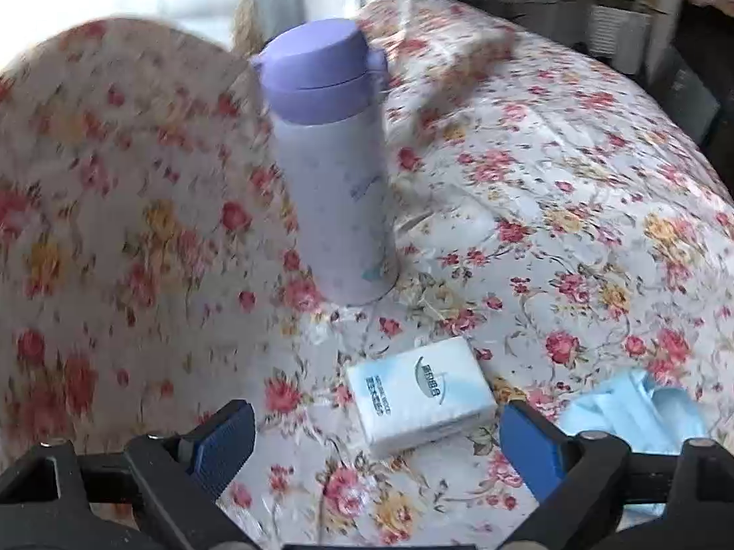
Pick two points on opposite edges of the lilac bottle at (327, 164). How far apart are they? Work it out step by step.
Actual size ≈ 5.7 cm
Endpoints: (283, 174), (385, 153)
Apparent size = √((385 - 283)² + (174 - 153)²) = 104 px
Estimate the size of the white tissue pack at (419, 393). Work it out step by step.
Actual size ≈ 6.9 cm
Endpoints: (359, 414), (481, 373)
Apparent size = √((481 - 359)² + (414 - 373)²) = 129 px
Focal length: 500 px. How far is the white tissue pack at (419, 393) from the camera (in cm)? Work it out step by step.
Distance from the camera = focal length · actual size / apparent size = 500 · 6.9 / 129 = 26.7 cm
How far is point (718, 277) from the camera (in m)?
0.33
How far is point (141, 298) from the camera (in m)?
0.25
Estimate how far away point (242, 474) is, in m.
0.26
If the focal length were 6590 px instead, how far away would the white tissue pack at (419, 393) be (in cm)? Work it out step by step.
Distance from the camera = focal length · actual size / apparent size = 6590 · 6.9 / 129 = 352.5 cm
